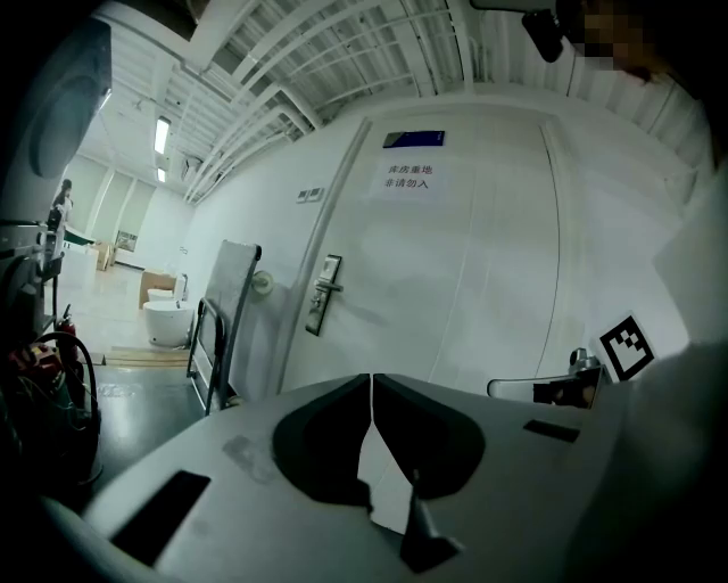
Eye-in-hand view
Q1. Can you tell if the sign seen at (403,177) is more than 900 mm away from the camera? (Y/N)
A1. N.

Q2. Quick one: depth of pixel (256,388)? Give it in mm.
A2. 823 mm.

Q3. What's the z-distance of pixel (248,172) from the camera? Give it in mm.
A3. 1551 mm.

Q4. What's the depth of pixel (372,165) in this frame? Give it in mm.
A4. 694 mm.

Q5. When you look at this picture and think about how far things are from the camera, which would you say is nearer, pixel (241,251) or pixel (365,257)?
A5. Pixel (365,257).

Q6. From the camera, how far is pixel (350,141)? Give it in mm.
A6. 811 mm.

